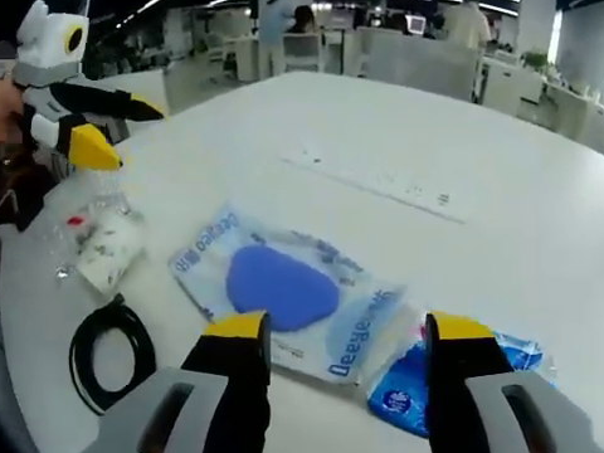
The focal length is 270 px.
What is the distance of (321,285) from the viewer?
0.23 metres

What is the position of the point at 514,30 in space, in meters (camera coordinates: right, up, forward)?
(3.937, 3.683, 2.783)

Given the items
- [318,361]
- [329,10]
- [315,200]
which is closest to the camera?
[318,361]

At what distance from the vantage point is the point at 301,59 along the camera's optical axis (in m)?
2.50

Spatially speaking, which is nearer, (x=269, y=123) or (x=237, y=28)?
(x=269, y=123)

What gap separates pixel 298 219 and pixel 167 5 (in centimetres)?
589.8

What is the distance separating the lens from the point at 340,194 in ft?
1.12

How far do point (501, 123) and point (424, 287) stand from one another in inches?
23.90

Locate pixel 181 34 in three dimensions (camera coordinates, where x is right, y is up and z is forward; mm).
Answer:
(-2620, 3680, 3933)

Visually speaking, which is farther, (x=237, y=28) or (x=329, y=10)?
(x=237, y=28)

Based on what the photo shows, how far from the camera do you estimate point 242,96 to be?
2.380ft

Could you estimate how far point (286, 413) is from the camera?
16.3 cm

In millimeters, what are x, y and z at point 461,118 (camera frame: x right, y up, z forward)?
(393, 264, 539)

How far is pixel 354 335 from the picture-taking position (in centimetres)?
18.6

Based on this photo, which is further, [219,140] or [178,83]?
[178,83]

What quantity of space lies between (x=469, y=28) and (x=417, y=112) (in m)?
2.10

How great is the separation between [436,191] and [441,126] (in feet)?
0.89

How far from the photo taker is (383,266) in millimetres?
255

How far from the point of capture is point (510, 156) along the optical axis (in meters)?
0.40

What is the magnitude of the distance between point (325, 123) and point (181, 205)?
1.089 feet

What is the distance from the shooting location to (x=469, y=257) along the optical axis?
9.73 inches

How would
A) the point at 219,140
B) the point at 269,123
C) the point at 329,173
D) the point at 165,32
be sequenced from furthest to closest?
the point at 165,32
the point at 269,123
the point at 219,140
the point at 329,173

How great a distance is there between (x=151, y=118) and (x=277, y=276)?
0.22 meters
